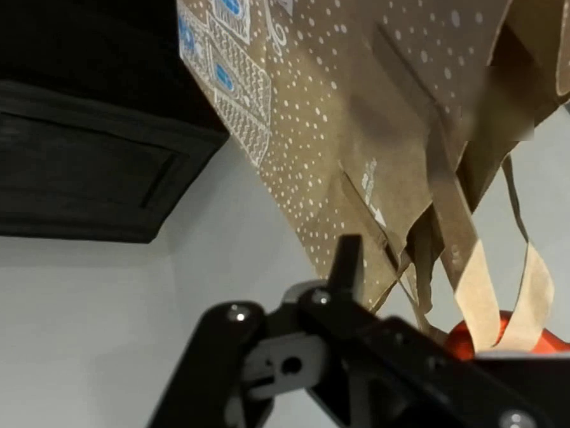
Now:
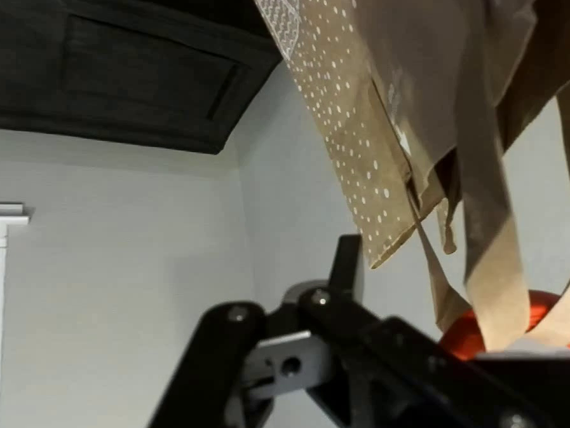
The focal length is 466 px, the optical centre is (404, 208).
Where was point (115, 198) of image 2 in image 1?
[35, 298]
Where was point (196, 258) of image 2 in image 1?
[126, 355]
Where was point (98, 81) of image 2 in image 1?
[23, 176]
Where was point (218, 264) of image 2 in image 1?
[151, 360]
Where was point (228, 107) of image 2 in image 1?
[163, 195]
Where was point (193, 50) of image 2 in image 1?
[130, 142]
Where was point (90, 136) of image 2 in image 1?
[8, 233]
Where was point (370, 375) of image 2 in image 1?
on the gripper
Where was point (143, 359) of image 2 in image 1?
out of view
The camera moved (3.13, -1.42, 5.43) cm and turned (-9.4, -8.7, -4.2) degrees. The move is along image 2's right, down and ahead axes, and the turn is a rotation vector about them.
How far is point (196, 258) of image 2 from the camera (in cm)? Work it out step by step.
Match in image 1: (126, 355)
Lens distortion: small
Without the rotation = (126, 355) rotated by (9.4, 8.7, 4.2) degrees = (216, 251)
Disparity in x = 216 - 196 = 20 px
Pixels from centre = 216 - 404 = -188 px
Depth = (focal length * move right - pixels from centre * move ahead) / disparity = (466 * 3.13 - (-188) * 5.43) / 20 = (1458.58 - (-1020.84)) / 20 = 2479.42 / 20 = 124.0 cm
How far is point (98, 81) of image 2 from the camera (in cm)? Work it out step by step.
Match in image 1: (23, 176)
Lens distortion: small
Without the rotation = (23, 176) rotated by (9.4, 8.7, 4.2) degrees = (126, 81)
Disparity in x = 126 - 98 = 28 px
Pixels from centre = 126 - 404 = -278 px
Depth = (focal length * move right - pixels from centre * move ahead) / disparity = (466 * 3.13 - (-278) * 5.43) / 28 = (1458.58 - (-1509.54)) / 28 = 2968.12 / 28 = 106.0 cm
